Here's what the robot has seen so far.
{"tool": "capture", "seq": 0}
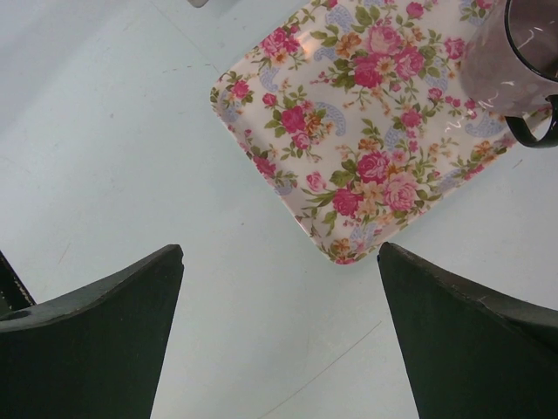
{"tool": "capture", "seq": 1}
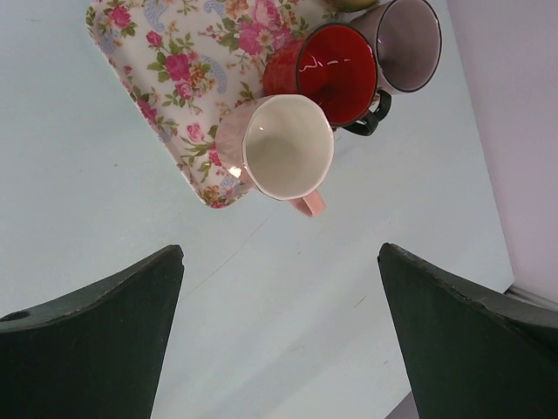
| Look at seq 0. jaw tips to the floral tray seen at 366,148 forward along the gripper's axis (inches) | 6.4 |
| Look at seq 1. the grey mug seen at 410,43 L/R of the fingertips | right |
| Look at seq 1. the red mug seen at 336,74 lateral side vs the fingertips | right |
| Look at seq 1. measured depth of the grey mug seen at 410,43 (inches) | 14.0 |
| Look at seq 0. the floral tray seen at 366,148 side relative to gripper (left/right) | right |
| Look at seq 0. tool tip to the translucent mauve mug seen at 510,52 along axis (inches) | 5.3 |
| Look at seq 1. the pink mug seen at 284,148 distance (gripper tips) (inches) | 8.4 |
